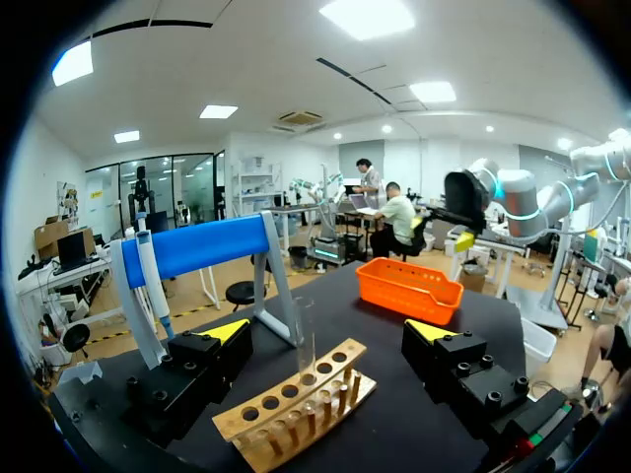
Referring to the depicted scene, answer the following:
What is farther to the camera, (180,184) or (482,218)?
(180,184)

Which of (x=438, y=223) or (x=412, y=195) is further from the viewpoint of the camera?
(x=412, y=195)

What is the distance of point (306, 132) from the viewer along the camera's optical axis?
4.542 m

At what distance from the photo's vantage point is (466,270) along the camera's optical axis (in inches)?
71.91

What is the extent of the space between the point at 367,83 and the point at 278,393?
3247mm

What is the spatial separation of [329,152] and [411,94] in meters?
4.097

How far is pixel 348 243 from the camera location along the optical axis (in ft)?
9.424

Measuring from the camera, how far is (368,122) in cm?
377.8

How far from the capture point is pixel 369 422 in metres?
0.225

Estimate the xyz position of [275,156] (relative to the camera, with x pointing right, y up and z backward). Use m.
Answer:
(-1.281, 2.322, -4.939)

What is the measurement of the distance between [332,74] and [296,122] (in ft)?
6.929

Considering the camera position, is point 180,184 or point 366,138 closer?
point 180,184

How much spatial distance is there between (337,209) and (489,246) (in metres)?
2.387

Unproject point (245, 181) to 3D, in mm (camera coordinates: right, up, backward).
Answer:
(-1847, 1503, -4474)

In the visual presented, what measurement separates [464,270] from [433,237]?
1716mm

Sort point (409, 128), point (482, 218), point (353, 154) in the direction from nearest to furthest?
1. point (482, 218)
2. point (409, 128)
3. point (353, 154)

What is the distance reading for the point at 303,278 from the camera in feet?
8.363

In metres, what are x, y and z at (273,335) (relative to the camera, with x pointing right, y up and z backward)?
(-0.117, -0.203, -0.435)

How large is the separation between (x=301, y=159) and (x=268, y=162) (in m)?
1.072

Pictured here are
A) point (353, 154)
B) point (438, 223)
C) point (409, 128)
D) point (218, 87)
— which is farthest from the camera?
point (353, 154)

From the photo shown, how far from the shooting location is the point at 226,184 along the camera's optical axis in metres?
4.469

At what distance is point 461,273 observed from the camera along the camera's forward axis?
1877 millimetres

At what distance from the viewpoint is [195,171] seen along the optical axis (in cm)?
465.6
